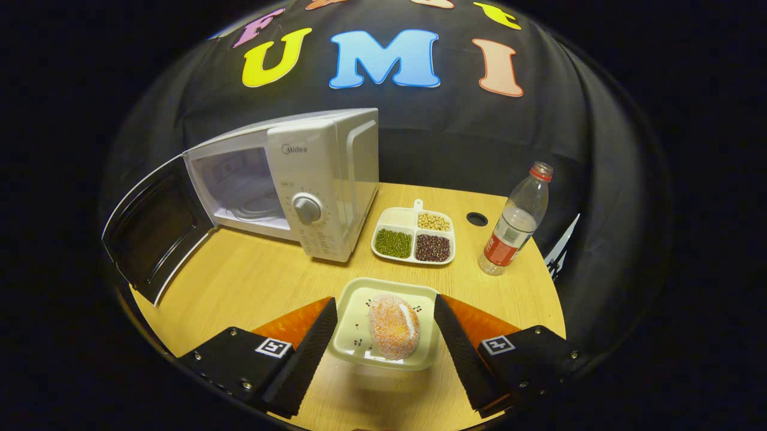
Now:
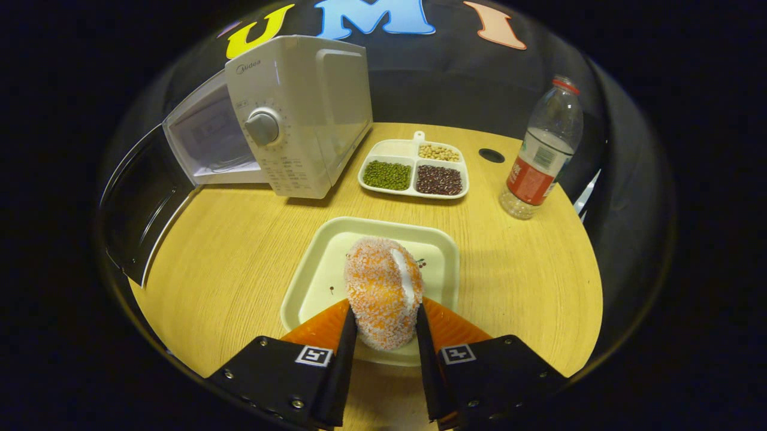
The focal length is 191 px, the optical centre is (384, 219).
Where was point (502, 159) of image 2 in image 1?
[485, 222]
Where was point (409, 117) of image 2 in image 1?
[408, 177]
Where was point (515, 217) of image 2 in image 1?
[489, 274]
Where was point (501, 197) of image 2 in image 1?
[480, 259]
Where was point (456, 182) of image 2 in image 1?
[445, 250]
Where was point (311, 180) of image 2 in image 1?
[339, 249]
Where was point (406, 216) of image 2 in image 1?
[407, 277]
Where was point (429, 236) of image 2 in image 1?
[424, 291]
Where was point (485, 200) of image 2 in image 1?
[467, 262]
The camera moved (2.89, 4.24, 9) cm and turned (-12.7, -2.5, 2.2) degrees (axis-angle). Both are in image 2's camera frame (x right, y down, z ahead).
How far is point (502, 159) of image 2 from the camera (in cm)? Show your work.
Match in image 1: (485, 222)
Lens distortion: too large to triangulate
Depth by eye ≈ 31.6 cm
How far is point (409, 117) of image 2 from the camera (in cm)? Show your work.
Match in image 1: (408, 177)
Lens distortion: too large to triangulate
Depth by eye ≈ 47.1 cm
